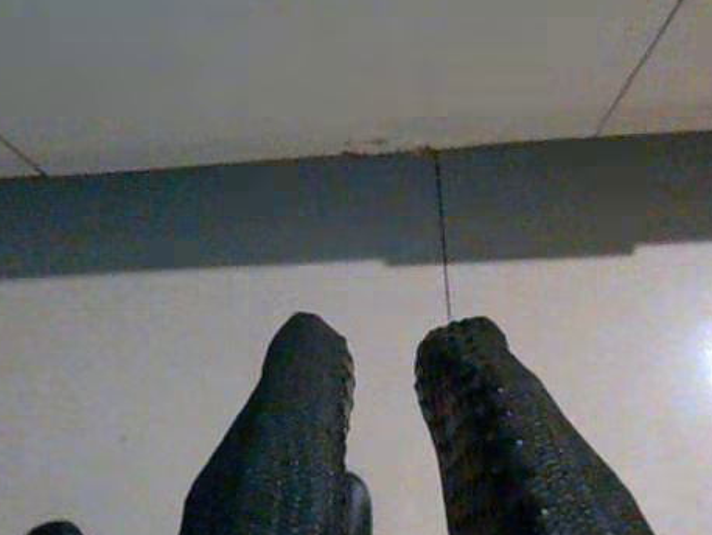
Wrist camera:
What's the z-distance of point (249, 451) from the camera?
6.5cm

What's the z-distance of point (639, 372) from the camera?
66.0cm

What's the z-distance of point (258, 408) from the camera?
7.4cm

What's the z-distance of point (420, 212) from the camera?
71.6cm

